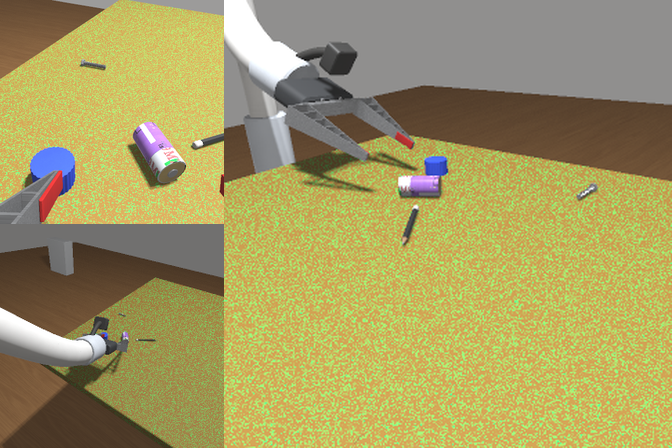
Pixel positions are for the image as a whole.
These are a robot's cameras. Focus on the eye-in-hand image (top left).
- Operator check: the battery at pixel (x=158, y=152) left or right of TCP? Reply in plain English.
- I'd say right.
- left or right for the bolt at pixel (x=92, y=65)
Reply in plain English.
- Left, judging by the image.
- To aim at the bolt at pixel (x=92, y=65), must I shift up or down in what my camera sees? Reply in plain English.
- Up, in its own frame.
